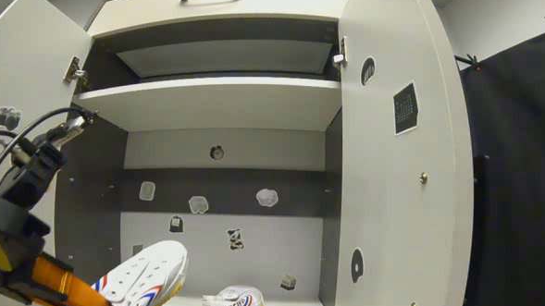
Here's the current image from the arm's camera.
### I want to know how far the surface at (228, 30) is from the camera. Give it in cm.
55

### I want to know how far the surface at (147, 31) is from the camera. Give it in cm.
52

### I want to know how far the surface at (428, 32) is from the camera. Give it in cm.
17

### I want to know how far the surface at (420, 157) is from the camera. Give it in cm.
19

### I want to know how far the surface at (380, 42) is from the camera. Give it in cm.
28

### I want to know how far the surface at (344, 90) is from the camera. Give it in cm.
42

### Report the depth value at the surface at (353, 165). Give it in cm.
35

